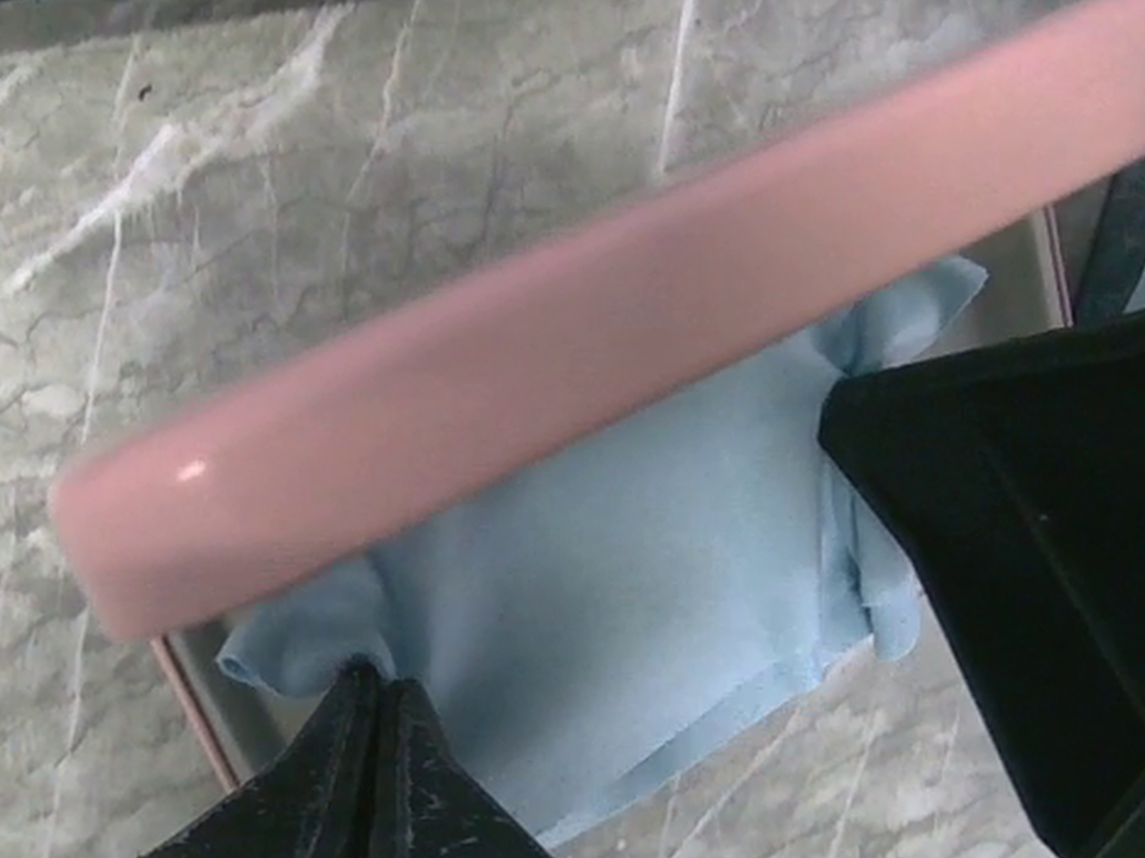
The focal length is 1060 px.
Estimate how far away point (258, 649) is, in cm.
14.7
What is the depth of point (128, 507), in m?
0.078
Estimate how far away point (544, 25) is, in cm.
15.9
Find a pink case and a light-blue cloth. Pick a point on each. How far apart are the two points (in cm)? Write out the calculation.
Pink case: at (355, 441), depth ≈ 7.9 cm
Light-blue cloth: at (642, 590), depth ≈ 16.8 cm
Offset in the image plane ≈ 4.1 cm
Depth offset = 16.8 − 7.9 = 8.9 cm
Total distance = √(offset in the image plane² + depth offset²) = √(4.1² + 8.9²) = 9.8 cm
